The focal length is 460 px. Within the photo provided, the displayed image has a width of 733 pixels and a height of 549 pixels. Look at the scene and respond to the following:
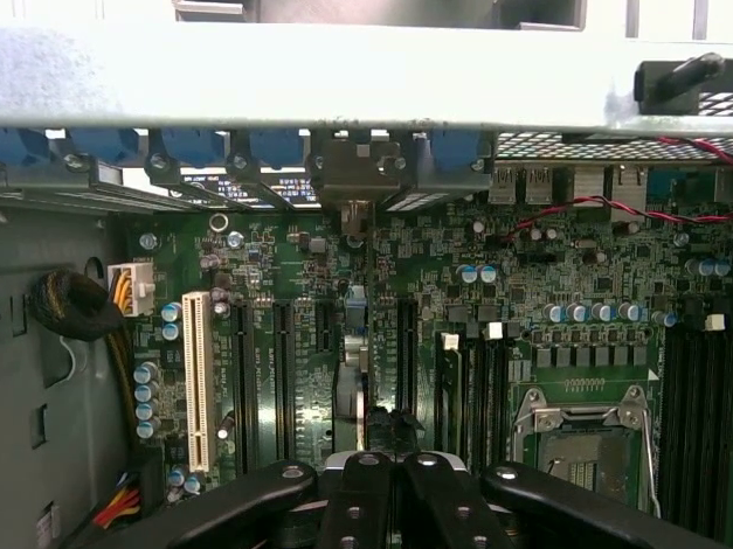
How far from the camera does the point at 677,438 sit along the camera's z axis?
0.802 feet

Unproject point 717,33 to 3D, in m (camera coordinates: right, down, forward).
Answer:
(0.194, -0.134, 0.254)

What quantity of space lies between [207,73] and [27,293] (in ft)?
0.442

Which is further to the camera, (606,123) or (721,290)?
(721,290)

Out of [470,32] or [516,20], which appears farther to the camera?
[516,20]

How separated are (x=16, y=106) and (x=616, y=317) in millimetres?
255

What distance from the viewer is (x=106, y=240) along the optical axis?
215mm

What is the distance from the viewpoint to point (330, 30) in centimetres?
7.5

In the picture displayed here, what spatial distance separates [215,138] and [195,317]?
0.419ft

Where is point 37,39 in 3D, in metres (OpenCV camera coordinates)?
(-0.052, -0.037, 0.073)

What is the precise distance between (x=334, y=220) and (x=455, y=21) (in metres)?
0.124

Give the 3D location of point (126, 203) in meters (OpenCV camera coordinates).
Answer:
(-0.089, -0.026, 0.171)

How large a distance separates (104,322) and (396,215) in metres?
0.136

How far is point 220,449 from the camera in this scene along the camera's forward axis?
229mm

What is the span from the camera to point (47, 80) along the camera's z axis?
0.074 meters

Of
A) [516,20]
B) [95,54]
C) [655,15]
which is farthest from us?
[655,15]

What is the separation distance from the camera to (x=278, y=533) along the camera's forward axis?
89mm

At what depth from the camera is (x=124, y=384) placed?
8.72 inches

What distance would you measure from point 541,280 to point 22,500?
0.236 m

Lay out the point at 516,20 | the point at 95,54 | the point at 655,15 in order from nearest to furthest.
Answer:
the point at 95,54 < the point at 516,20 < the point at 655,15

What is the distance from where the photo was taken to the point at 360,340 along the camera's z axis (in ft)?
0.554

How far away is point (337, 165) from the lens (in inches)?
4.55

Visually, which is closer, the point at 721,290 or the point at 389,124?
the point at 389,124
